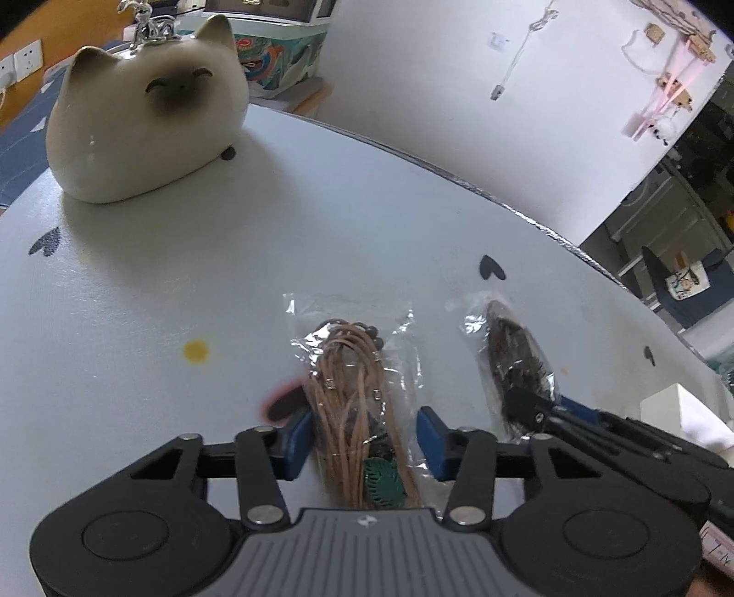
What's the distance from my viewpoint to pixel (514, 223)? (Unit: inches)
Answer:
Close to 12.9 in.
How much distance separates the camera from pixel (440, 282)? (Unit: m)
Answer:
I'd estimate 0.249 m.
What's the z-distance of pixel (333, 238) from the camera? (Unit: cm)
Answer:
23.7 cm, roughly.
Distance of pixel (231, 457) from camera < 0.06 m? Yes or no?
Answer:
No
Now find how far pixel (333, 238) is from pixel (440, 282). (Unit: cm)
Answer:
That's roughly 8.4 cm.
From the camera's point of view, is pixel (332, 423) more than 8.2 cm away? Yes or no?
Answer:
Yes
